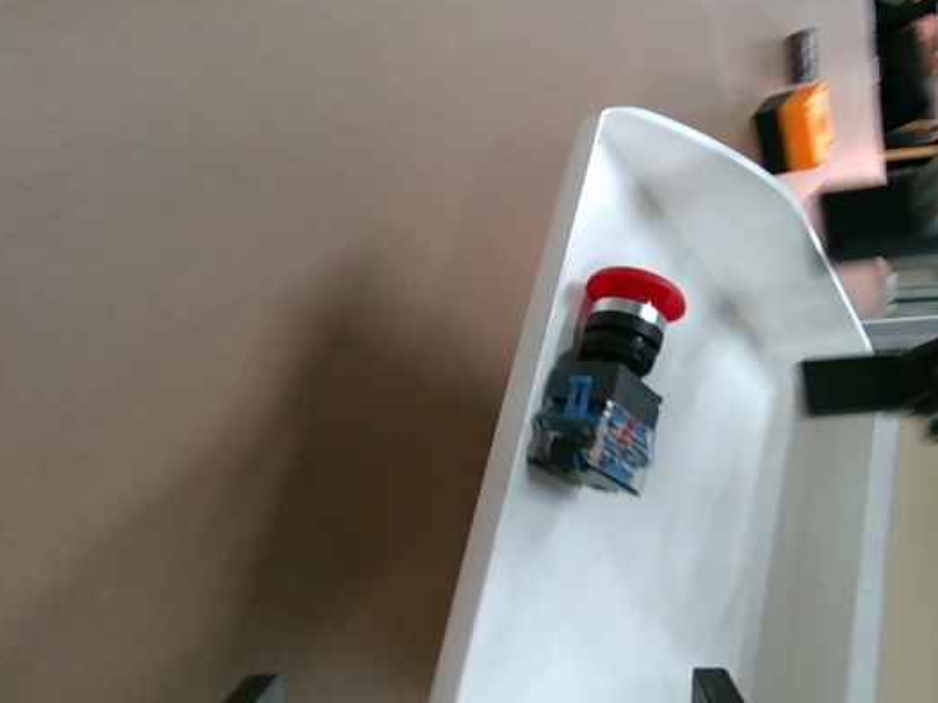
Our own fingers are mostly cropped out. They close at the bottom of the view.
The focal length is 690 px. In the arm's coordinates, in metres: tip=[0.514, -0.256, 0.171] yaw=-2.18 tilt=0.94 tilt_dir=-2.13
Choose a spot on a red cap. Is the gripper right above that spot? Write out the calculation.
Red cap: at (630, 283)
Where the gripper would land: (137, 574)
Gap right in the image ≈ 0.122 m
Gap up in the image ≈ 0.112 m
Image right, in the arm's axes = (cos(yaw), sin(yaw)) = (cos(-2.18), sin(-2.18)) = (-0.572, -0.820)
Image up, in the arm's axes = (-sin(yaw), cos(yaw)) = (0.820, -0.572)
Move = gap right × image right + gap up × image up = 0.122 × (-0.572, -0.820) + 0.112 × (0.820, -0.572) = (0.022, -0.164) m
Target = tip + move = (0.514, -0.256) + (0.022, -0.164) = (0.536, -0.420) m
Length of the move = √(0.022² + (-0.164)²) = 0.165 m
Lined up (within 0.02 m)? 0.165 ≥ 0.02, so no
